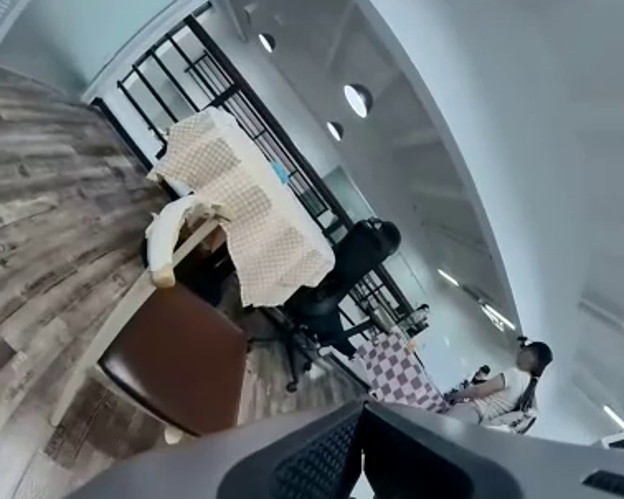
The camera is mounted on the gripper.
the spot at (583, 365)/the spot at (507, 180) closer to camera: The spot at (507, 180)
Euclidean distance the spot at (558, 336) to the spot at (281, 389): 4.44 metres
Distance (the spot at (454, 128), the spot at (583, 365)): 5.15 metres
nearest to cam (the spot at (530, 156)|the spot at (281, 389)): The spot at (281, 389)
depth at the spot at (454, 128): 1.88 metres
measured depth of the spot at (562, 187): 2.01 metres
